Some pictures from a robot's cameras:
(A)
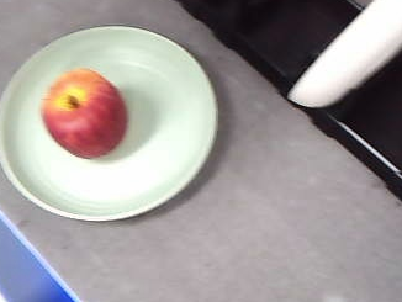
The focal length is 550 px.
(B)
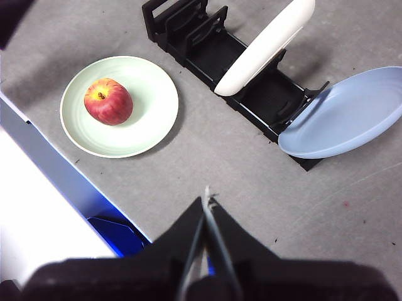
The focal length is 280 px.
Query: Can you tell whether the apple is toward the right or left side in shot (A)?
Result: left
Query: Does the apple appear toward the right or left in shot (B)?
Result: left
